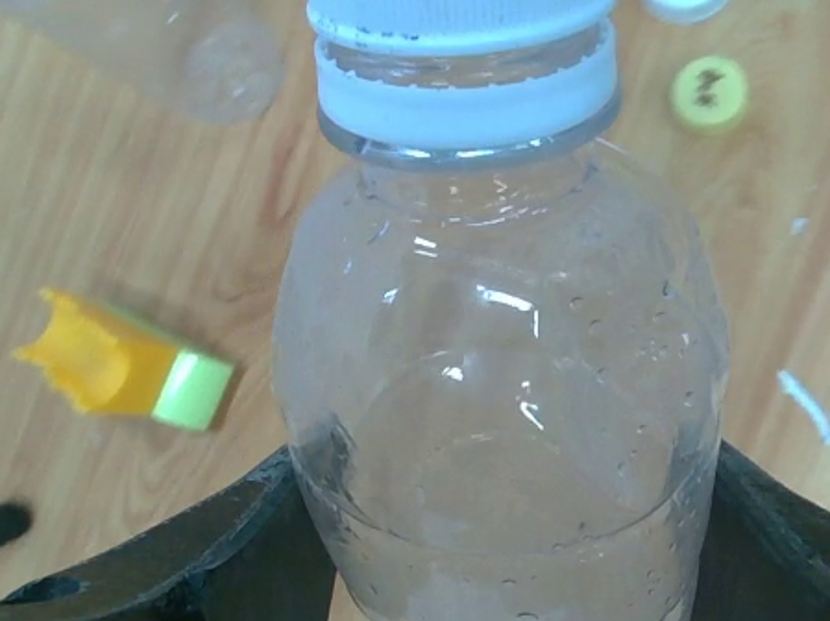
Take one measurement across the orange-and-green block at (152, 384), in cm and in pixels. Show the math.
True size ≈ 8.2 cm
Endpoints: (43, 333), (218, 415)
Apparent size = √((218 − 43)² + (415 − 333)²) = 193 px
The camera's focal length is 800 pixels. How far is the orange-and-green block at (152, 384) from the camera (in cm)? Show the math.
Depth = focal length × true size ÷ apparent size = 800 × 8.2 ÷ 193 = 34.0 cm
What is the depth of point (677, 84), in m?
0.32
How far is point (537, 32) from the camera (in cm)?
6.7
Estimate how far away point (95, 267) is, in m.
0.39
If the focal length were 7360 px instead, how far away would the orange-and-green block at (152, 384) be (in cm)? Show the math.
Depth = focal length × true size ÷ apparent size = 7360 × 8.2 ÷ 193 = 312.7 cm
